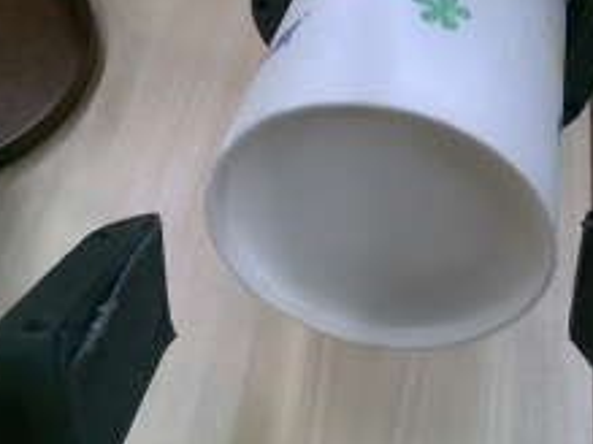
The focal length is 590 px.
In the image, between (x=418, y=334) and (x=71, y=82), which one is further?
(x=71, y=82)

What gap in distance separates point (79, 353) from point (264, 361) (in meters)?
0.11

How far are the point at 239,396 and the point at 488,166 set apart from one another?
0.388 ft

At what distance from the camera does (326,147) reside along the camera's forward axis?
0.08m

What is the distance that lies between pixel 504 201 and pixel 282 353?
0.361 feet

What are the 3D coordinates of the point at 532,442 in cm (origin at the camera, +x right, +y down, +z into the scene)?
(7.0, 6.6, 17.3)

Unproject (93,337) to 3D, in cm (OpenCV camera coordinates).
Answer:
(-2.4, 1.4, 7.0)

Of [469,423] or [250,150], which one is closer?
[250,150]

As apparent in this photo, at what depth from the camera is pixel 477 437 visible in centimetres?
17.3

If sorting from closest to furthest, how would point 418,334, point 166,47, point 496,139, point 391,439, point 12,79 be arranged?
point 496,139 → point 418,334 → point 391,439 → point 12,79 → point 166,47

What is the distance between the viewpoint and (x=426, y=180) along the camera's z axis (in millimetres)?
82

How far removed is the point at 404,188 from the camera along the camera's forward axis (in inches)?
3.34

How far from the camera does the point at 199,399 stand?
170mm

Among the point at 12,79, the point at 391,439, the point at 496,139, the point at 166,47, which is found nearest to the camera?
the point at 496,139

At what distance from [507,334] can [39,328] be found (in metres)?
0.15

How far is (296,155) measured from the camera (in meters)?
0.09

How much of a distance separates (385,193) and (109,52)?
0.523 feet

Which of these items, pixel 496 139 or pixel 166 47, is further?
pixel 166 47

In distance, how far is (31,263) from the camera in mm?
180

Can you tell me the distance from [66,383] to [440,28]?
0.07m

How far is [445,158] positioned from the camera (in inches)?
3.09

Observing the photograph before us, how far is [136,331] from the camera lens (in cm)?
8.5

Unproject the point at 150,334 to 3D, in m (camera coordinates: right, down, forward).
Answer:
(-0.022, 0.017, 0.091)
